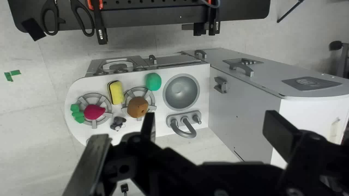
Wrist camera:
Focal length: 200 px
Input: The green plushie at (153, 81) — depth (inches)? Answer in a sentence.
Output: From where the picture was taken, the green plushie at (153, 81) is about 30.0 inches away.
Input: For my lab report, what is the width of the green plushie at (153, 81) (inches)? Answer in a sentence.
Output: Measured across, the green plushie at (153, 81) comes to 2.5 inches.
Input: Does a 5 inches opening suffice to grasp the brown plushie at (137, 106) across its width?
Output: Yes.
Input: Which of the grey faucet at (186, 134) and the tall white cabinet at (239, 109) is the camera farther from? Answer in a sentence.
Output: Of the grey faucet at (186, 134) and the tall white cabinet at (239, 109), the one with the larger depth is the grey faucet.
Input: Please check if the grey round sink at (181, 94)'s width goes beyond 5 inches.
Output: Yes.
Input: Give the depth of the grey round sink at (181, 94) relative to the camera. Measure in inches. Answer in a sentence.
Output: The image puts the grey round sink at (181, 94) at a depth of 33.9 inches.
